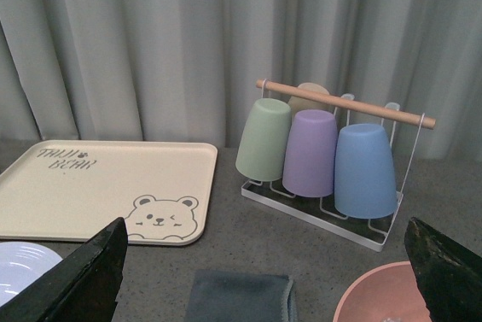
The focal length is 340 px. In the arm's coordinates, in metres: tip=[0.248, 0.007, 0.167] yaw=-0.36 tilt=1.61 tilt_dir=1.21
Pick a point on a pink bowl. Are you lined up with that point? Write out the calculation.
Pink bowl: at (385, 309)
Spot straight below the gripper: below the image
Gap right in the image ~ 0.132 m
Gap up in the image ~ 0.135 m
Image right, in the arm's axes = (cos(yaw), sin(yaw)) = (cos(-0.36), sin(-0.36)) = (0.936, -0.352)
Image up, in the arm's axes = (-sin(yaw), cos(yaw)) = (0.352, 0.936)
Move = gap right * image right + gap up * image up = 0.132 * (0.936, -0.352) + 0.135 * (0.352, 0.936) = (0.171, 0.080) m
Target = tip + move = (0.248, 0.007) + (0.171, 0.080) = (0.419, 0.087) m
Length of the move = sqrt(0.171**2 + 0.080**2) = 0.189 m
Lined up (within 0.02 m)? 0.189 >= 0.02, so no
